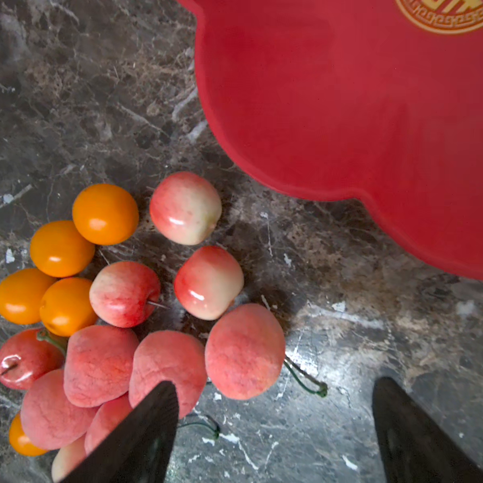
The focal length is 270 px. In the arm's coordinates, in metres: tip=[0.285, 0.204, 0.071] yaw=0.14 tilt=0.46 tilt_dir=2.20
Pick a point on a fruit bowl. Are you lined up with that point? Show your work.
Fruit bowl: pixel (473, 114)
Where the gripper would land: (301, 327)
Error right in the image ≈ 0.080 m
Error up in the image ≈ 0.104 m
Image right, in the arm's axes = (cos(yaw), sin(yaw)) = (cos(0.14), sin(0.14)) = (0.990, 0.140)
Image up, in the arm's axes = (-sin(yaw), cos(yaw)) = (-0.140, 0.990)
Move = error right × image right + error up × image up = 0.080 × (0.990, 0.140) + 0.104 × (-0.140, 0.990) = (0.065, 0.114) m
Goal = tip + move = (0.285, 0.204) + (0.065, 0.114) = (0.350, 0.318) m
Length of the move = √(0.065² + 0.114²) = 0.131 m
Lined up (within 0.02 m)? 0.131 ≥ 0.02, so no
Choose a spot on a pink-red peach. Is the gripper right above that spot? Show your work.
Pink-red peach: pixel (170, 353)
Where the gripper would land: (301, 327)
Error right in the image ≈ -0.063 m
Error up in the image ≈ -0.006 m
Image right, in the arm's axes = (cos(yaw), sin(yaw)) = (cos(0.14), sin(0.14)) = (0.990, 0.140)
Image up, in the arm's axes = (-sin(yaw), cos(yaw)) = (-0.140, 0.990)
Move = error right × image right + error up × image up = -0.063 × (0.990, 0.140) + (-0.006) × (-0.140, 0.990) = (-0.062, -0.015) m
Goal = tip + move = (0.285, 0.204) + (-0.062, -0.015) = (0.223, 0.189) m
Length of the move = √((-0.062)² + (-0.015)²) = 0.064 m
Lined up (within 0.02 m)? 0.064 ≥ 0.02, so no
